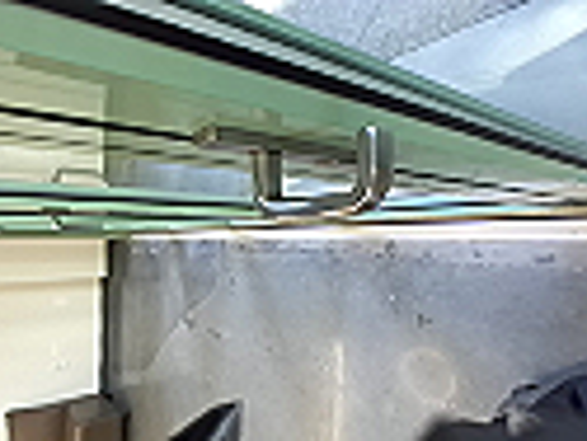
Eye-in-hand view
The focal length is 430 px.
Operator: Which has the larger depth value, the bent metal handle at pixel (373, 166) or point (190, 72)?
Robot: the bent metal handle at pixel (373, 166)
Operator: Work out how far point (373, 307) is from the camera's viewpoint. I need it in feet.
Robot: 5.5 ft
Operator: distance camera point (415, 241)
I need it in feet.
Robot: 5.0 ft
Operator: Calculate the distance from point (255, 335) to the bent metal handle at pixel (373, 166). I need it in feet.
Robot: 7.3 ft
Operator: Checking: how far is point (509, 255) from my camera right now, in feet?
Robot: 4.1 ft
